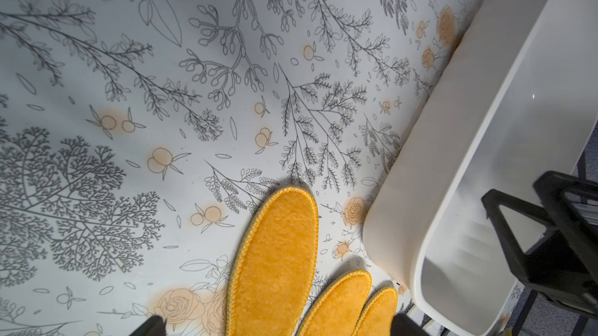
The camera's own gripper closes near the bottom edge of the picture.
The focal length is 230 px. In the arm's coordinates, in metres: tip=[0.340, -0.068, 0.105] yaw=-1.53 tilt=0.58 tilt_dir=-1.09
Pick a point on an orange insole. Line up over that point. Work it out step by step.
Orange insole: pixel (275, 265)
Going straight down, the gripper lands at: (213, 242)
Error right in the image ≈ 0.046 m
Error up in the image ≈ -0.027 m
Image right, in the arm's axes = (cos(yaw), sin(yaw)) = (cos(-1.53), sin(-1.53)) = (0.041, -0.999)
Image up, in the arm's axes = (-sin(yaw), cos(yaw)) = (0.999, 0.041)
Move = error right * image right + error up * image up = 0.046 * (0.041, -0.999) + (-0.027) * (0.999, 0.041) = (-0.025, -0.047) m
Target = tip + move = (0.340, -0.068) + (-0.025, -0.047) = (0.315, -0.115) m
Distance to move = sqrt((-0.025)^2 + (-0.047)^2) = 0.053 m
Already lined up (within 0.02 m)? 0.053 >= 0.02, so no
